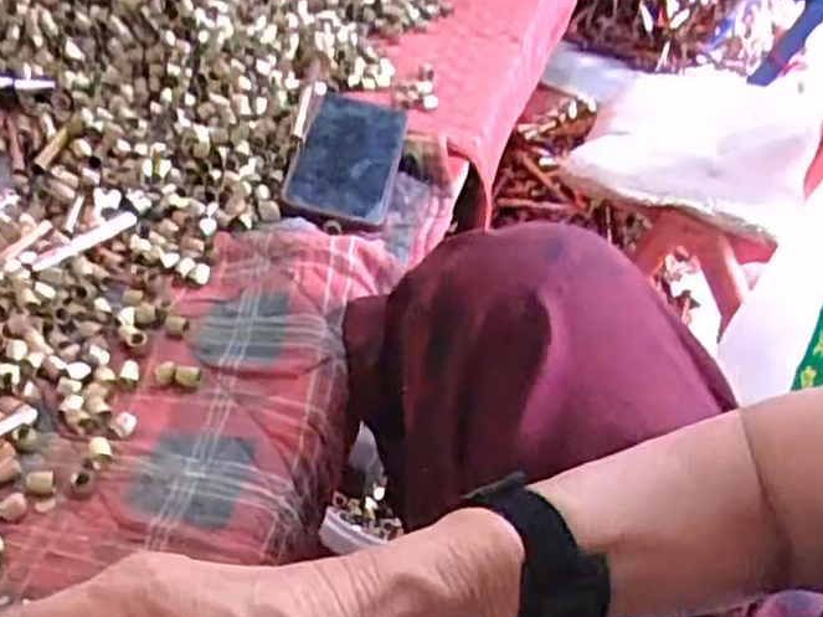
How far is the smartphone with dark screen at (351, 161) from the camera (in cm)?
65.0
